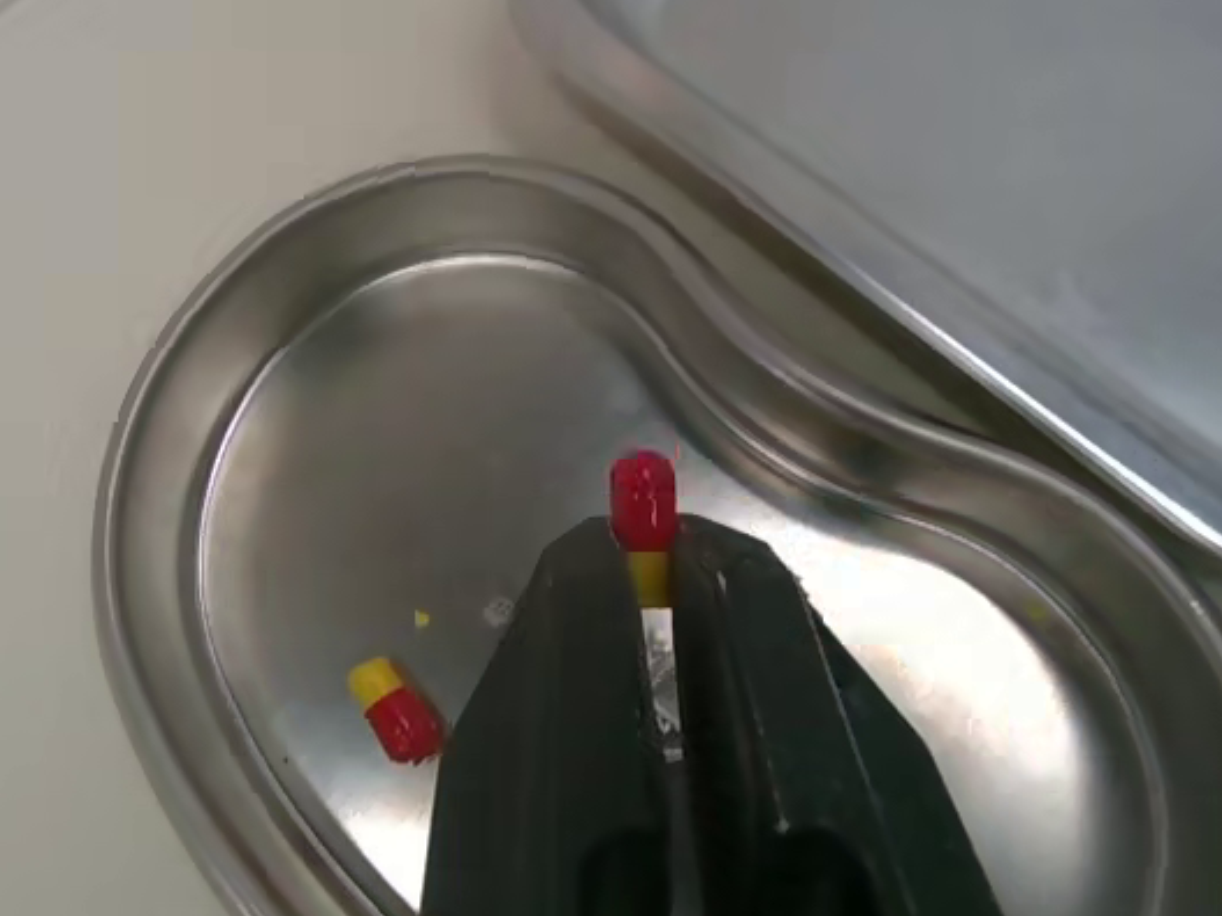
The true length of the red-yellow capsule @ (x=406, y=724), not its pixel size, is 2cm.
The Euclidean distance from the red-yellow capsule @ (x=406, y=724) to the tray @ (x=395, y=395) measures 6cm.
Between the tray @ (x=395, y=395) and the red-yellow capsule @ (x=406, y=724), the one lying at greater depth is the tray.
